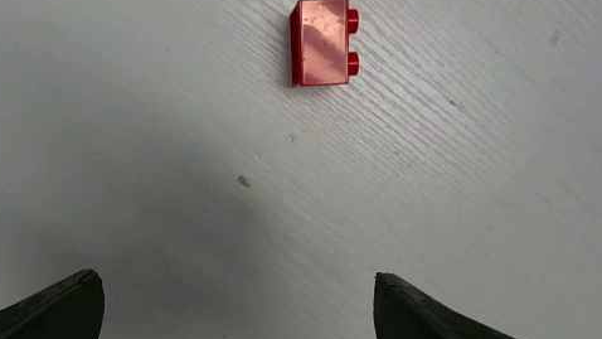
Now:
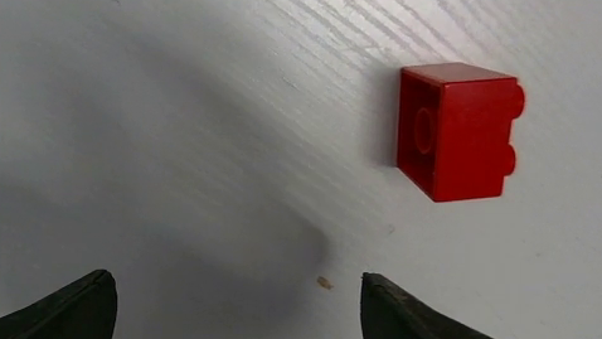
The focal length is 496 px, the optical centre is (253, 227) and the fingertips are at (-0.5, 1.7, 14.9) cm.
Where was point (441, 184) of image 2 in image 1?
[305, 73]
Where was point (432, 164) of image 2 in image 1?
[300, 61]
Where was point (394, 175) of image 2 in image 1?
[292, 94]
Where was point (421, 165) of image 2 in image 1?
[299, 70]
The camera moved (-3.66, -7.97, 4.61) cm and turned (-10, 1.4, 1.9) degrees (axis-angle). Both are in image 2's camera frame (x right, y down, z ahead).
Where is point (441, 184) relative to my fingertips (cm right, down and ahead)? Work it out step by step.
Match in image 1: (305, 73)
Lens distortion: small
Without the rotation = (305, 73) rotated by (10, -1.4, -1.9) degrees = (289, -30)
Shift in y = -30 - 184 = -214 px
Pixels from centre = -30 - 227 = -257 px
Depth = (focal length × move down - pixels from centre × move ahead) / shift = (496 × (-7.97) - (-257) × 4.61) / (-214) = (-3953.12 - (-1184.77)) / (-214) = -2768.35 / (-214) = 12.9 cm
Right of the camera = (x - centre x) × depth / focal length = (441 - 253) × 12.9 / 496 = 4.9 cm
Down from the camera = (y - centre y) × depth / focal length = (184 - 227) × 12.9 / 496 = -1.1 cm
Offset = (right, down, depth) - fingertips = (4.9, -1.1, 12.9) - (-0.5, 1.7, 14.9) = (5.4, -2.8, -2.0) cm
Would closing now pinch that exact spot? no
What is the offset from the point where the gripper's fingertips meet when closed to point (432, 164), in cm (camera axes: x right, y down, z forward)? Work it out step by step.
Match in image 1: (300, 61)
Lens distortion: small
Without the rotation = (300, 61) rotated by (10, -1.4, -1.9) degrees = (284, -43)
Shift in y = -43 - 164 = -207 px
Pixels from centre = -43 - 227 = -270 px
Depth = (focal length × move down - pixels from centre × move ahead) / shift = (496 × (-7.97) - (-270) × 4.61) / (-207) = (-3953.12 - (-1244.7)) / (-207) = -2708.42 / (-207) = 13.1 cm
Right of the camera = (x - centre x) × depth / focal length = (432 - 253) × 13.1 / 496 = 4.7 cm
Down from the camera = (y - centre y) × depth / focal length = (164 - 227) × 13.1 / 496 = -1.7 cm
Offset = (right, down, depth) - fingertips = (4.7, -1.7, 13.1) - (-0.5, 1.7, 14.9) = (5.2, -3.4, -1.8) cm
Would closing now pinch that exact spot? no
